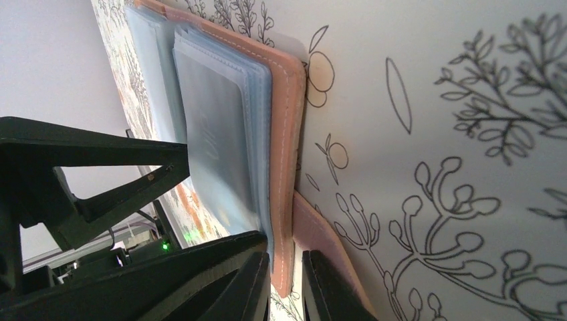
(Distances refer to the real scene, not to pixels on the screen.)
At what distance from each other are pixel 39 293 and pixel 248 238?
6.0 centimetres

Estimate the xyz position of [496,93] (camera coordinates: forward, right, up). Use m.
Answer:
(0.039, 0.029, 0.010)

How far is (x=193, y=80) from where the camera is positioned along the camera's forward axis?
11.4 cm

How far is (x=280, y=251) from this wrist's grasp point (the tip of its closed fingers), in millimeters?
13

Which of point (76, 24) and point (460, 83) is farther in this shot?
point (76, 24)

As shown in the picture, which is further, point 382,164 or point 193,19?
point 193,19

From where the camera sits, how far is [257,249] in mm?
109

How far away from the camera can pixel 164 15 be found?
0.14 m

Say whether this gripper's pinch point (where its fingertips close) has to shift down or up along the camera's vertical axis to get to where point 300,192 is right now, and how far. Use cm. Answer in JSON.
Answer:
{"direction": "up", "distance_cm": 2.4}

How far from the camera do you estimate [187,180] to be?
235 mm

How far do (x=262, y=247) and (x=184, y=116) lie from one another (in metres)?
0.08

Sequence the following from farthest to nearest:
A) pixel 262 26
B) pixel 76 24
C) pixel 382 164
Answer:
pixel 76 24, pixel 262 26, pixel 382 164

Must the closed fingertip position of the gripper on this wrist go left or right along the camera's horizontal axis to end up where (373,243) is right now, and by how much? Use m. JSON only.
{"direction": "right", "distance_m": 0.020}

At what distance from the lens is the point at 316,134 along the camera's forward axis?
0.249 feet

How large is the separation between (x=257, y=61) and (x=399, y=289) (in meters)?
0.07

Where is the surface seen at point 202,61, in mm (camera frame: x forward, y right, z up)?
(101, -29, 36)

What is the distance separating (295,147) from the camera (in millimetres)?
83

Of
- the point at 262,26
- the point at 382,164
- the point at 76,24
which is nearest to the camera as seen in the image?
the point at 382,164

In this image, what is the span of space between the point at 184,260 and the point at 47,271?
0.07m

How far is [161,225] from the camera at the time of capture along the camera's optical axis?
485 millimetres

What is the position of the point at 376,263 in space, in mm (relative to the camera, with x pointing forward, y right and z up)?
(72, 23, -25)

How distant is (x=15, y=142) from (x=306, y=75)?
0.11 m

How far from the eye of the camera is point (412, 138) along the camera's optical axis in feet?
0.17

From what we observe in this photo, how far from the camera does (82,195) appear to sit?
645 millimetres

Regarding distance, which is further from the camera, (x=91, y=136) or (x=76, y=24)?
(x=76, y=24)

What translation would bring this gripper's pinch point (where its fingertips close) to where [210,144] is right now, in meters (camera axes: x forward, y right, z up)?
(0.029, -0.034, 0.042)
